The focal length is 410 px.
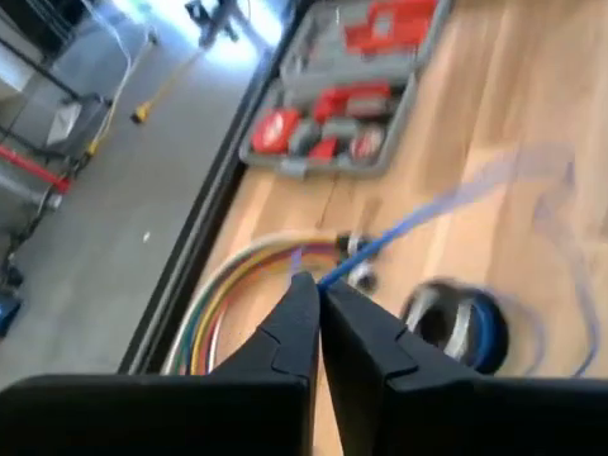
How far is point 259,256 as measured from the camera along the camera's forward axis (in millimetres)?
438

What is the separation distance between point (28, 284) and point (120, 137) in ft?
3.588

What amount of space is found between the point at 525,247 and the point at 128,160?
8.189ft

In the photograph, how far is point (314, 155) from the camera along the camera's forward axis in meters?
0.460

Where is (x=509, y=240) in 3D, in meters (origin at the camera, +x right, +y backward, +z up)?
(0.161, -0.334, -0.010)

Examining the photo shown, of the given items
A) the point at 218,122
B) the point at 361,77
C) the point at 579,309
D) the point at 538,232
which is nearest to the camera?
the point at 579,309

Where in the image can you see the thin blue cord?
[412, 222]

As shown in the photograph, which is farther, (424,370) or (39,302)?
(39,302)

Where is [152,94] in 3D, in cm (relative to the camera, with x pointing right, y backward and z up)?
(-102.4, -269.4, 90.2)

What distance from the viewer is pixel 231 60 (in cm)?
237.0

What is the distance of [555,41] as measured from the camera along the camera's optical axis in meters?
0.393

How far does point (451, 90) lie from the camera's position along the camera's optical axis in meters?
0.427

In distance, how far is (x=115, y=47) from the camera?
345.0 cm

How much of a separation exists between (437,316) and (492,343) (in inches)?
1.52

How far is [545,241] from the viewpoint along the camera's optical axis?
1.053ft

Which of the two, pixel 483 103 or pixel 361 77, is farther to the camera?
pixel 361 77

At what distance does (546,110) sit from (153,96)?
2.719 metres

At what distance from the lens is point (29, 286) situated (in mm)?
2355
